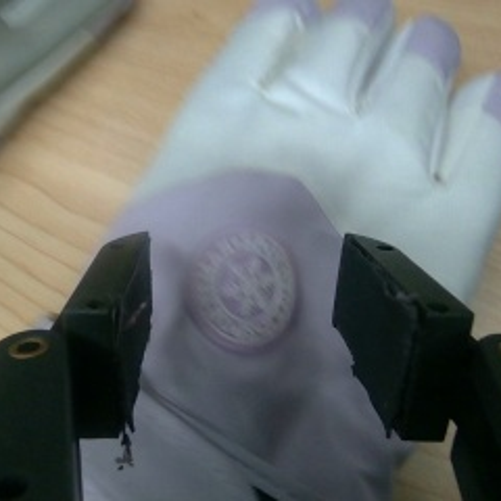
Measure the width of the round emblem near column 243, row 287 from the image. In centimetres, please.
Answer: Roughly 3.3 cm.
